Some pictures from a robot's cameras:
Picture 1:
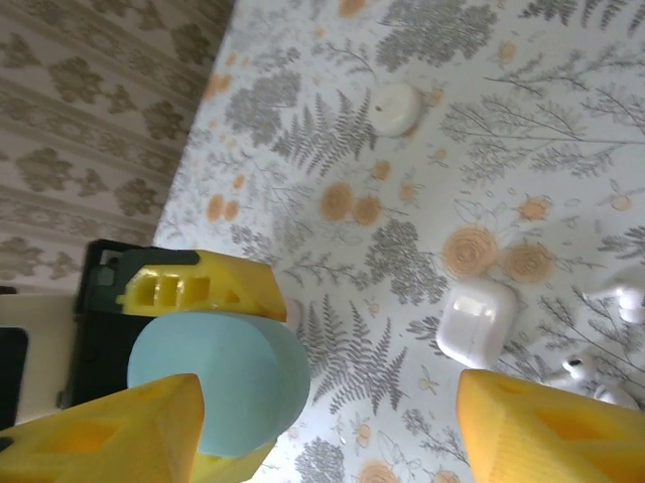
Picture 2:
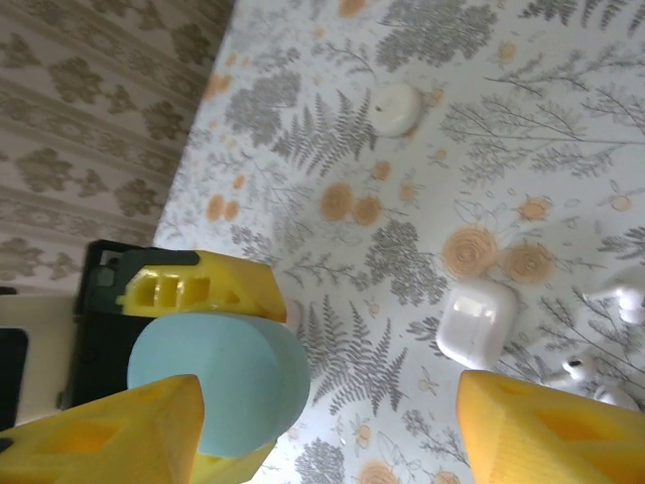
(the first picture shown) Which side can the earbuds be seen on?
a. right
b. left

a.

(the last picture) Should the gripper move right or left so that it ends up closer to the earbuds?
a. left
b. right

b.

